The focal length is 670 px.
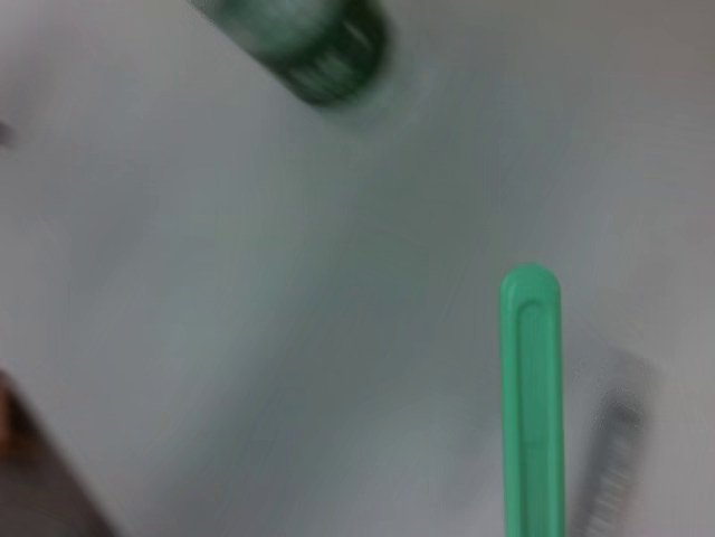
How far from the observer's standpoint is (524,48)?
1.108ft

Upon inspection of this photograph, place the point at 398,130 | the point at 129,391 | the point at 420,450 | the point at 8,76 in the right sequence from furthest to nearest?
the point at 8,76 → the point at 129,391 → the point at 398,130 → the point at 420,450

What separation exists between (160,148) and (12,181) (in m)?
0.14

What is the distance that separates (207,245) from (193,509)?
14.8 cm

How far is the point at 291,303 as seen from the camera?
14.53 inches

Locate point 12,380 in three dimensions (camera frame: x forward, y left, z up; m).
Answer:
(0.454, 0.234, -0.074)

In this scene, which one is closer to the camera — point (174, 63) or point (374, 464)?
point (374, 464)

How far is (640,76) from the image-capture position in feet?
1.02

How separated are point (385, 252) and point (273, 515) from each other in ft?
0.48

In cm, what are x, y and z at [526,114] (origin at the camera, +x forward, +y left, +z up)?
(33.0, -7.9, 7.5)

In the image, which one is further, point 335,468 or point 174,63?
point 174,63

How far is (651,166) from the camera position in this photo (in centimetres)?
30.0

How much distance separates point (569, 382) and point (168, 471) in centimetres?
22.7

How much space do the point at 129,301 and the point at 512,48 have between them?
26.8 cm

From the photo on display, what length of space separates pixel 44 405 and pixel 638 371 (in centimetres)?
35.6

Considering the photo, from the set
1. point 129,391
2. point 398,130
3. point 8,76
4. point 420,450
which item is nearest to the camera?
point 420,450

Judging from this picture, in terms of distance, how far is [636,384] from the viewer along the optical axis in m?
0.28

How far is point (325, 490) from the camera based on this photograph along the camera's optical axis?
33.8 cm

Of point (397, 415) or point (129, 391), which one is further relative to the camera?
point (129, 391)

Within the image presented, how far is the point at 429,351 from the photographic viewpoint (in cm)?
32.8

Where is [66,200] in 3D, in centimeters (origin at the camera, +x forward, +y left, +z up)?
(46.5, 20.3, 4.7)

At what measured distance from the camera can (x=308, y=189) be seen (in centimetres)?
37.8

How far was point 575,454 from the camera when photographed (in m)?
0.29
